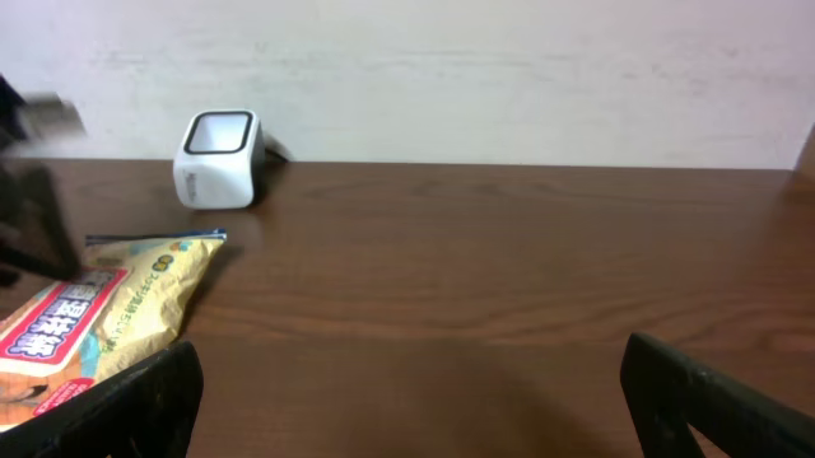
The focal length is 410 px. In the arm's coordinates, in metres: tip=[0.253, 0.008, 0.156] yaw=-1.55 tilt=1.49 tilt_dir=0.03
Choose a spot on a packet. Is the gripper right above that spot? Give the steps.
Packet: pixel (99, 319)
Spot straight below the gripper: below the image
Offset right in the image ≈ -0.219 m
Offset up in the image ≈ 0.153 m
Image right, in the arm's axes = (cos(yaw), sin(yaw)) = (cos(-1.55), sin(-1.55)) = (0.021, -1.000)
Image up, in the arm's axes = (-sin(yaw), cos(yaw)) = (1.000, 0.021)
Move = offset right × image right + offset up × image up = -0.219 × (0.021, -1.000) + 0.153 × (1.000, 0.021) = (0.148, 0.222) m
New position = tip + move = (0.253, 0.008) + (0.148, 0.222) = (0.401, 0.230) m
Length of the move = √(0.148² + 0.222²) = 0.267 m
Lined up (within 0.02 m)? 0.267 ≥ 0.02, so no
